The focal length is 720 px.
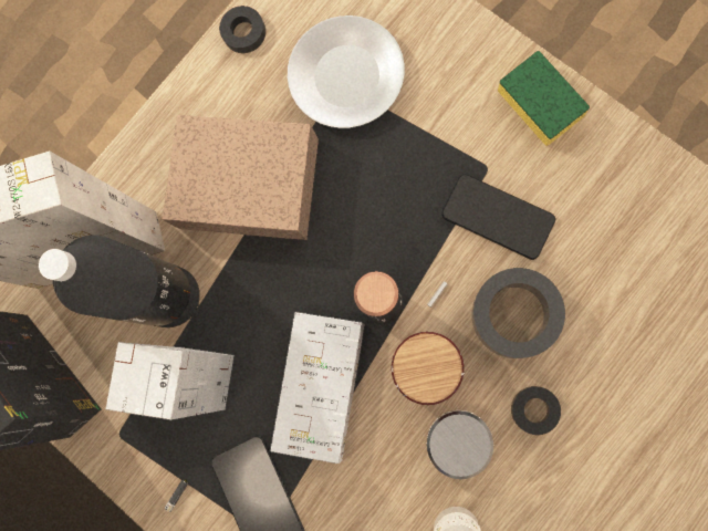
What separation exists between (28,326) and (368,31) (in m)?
0.631

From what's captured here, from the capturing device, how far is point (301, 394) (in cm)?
94.1

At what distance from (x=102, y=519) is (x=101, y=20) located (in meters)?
1.389

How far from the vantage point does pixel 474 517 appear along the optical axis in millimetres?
912

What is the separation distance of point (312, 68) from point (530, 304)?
455 mm

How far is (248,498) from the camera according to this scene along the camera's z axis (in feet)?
3.139

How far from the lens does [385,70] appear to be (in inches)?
40.23

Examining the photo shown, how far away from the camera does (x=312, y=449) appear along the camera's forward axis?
929 mm

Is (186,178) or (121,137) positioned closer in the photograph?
(186,178)

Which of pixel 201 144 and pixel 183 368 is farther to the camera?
pixel 201 144

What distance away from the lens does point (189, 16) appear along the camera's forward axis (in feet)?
6.493

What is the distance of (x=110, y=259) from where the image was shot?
0.768 metres

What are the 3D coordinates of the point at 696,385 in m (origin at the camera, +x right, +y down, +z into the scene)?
(0.444, 0.156, 0.923)

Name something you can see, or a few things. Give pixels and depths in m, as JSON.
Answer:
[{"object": "box", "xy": [168, 381], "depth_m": 0.791}, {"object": "can", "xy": [459, 445], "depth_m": 0.911}, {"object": "bottle", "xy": [120, 282], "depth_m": 0.774}]

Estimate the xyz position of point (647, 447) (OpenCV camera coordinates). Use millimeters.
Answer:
(379, 235, 918)

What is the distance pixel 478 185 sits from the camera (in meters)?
0.983

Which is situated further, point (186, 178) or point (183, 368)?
point (186, 178)

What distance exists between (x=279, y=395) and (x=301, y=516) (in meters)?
0.160
